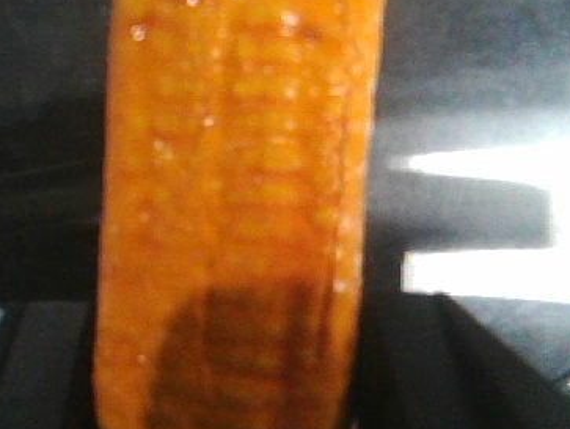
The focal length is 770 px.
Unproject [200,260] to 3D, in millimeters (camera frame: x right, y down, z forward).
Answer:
(-11, 6, 97)

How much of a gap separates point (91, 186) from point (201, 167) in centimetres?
4.6

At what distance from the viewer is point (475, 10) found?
0.419ft

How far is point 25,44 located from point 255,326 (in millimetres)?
65

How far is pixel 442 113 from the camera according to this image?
13.2cm

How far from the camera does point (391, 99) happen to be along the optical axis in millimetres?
132

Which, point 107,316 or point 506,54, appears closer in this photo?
point 107,316

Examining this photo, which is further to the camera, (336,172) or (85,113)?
(85,113)

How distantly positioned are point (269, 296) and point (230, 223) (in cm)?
1.1

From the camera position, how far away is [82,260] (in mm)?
138

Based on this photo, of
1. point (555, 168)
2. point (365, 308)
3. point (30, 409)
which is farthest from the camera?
point (555, 168)

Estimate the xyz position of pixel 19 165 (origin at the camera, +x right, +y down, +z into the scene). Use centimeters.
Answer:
(-4.7, -0.8, 13.3)

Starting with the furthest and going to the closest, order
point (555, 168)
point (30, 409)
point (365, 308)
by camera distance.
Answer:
point (555, 168)
point (365, 308)
point (30, 409)

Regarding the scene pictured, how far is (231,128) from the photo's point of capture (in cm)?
9.4

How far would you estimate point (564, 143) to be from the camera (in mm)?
134

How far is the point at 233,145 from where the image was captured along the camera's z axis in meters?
0.094

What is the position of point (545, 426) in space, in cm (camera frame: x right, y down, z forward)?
(2.7, 2.2, 8.8)

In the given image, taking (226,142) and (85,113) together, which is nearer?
(226,142)

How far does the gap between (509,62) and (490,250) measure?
1.28 inches

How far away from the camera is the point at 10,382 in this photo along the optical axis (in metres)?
0.092

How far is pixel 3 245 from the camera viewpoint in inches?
5.40

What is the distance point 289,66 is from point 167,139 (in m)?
0.017
